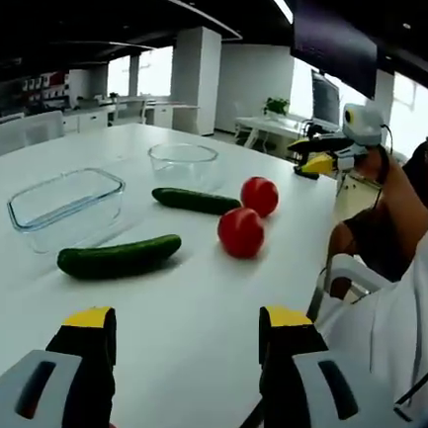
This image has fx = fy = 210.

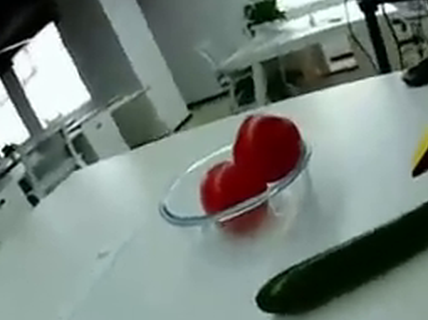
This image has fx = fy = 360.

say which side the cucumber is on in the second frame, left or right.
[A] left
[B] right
[B]

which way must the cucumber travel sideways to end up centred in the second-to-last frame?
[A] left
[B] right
[B]

